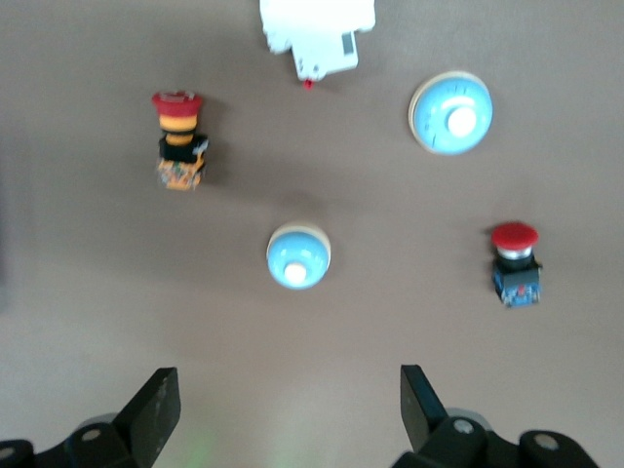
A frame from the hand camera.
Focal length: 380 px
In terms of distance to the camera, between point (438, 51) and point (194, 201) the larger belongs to point (194, 201).
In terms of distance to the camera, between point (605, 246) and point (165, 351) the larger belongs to point (165, 351).
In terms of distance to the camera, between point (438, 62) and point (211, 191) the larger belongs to point (211, 191).
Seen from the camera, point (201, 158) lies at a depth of 335 millimetres.
